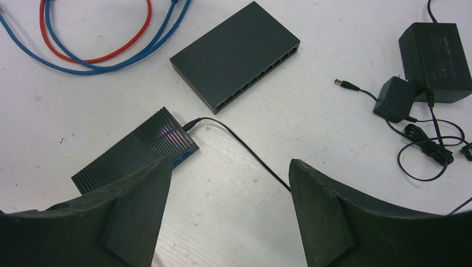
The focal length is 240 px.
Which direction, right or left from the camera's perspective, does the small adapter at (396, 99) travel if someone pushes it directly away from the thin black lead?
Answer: right
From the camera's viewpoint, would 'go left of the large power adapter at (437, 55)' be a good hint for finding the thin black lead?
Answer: yes
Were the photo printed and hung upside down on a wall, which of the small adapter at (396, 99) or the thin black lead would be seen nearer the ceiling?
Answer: the thin black lead
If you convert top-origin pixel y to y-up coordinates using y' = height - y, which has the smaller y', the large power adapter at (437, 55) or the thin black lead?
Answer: the thin black lead
